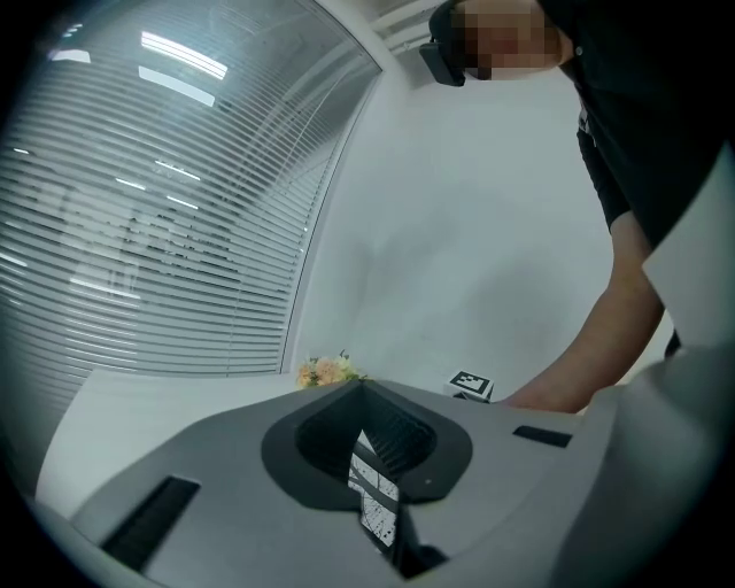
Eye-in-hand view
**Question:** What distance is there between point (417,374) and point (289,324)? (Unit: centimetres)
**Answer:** 49.0 cm

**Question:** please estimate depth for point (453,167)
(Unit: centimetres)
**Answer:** 58.3 cm

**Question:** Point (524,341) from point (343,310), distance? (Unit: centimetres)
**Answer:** 65.5 cm

